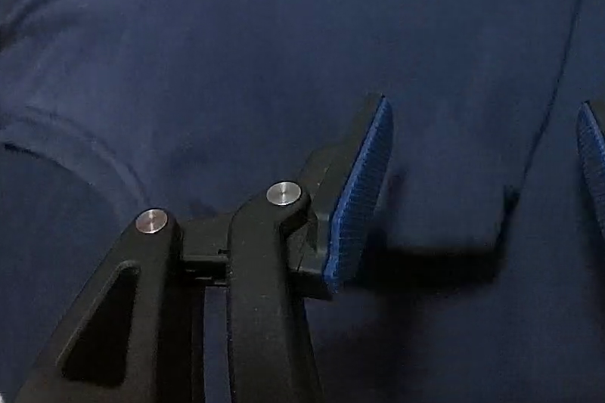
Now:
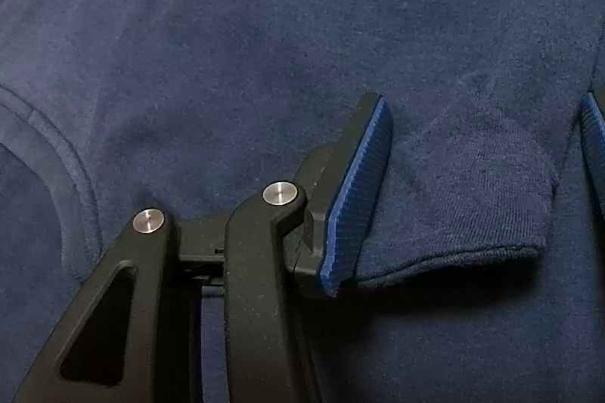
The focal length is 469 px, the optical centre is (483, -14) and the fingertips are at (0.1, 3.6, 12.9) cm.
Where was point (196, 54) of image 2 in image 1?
[232, 83]
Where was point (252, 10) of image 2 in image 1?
[276, 41]
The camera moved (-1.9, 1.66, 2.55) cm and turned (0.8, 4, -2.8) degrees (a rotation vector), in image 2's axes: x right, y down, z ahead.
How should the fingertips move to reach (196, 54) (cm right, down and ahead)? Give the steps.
Match in image 1: (232, 83)
Lens distortion: too large to triangulate
Depth: about 13.6 cm
Right of the camera: about -9.7 cm
Down from the camera: about 2.3 cm
Offset = (right, down, depth) - fingertips = (-9.7, 2.3, 13.6) - (0.1, 3.6, 12.9) = (-9.8, -1.3, 0.7) cm
Between the fingers? no
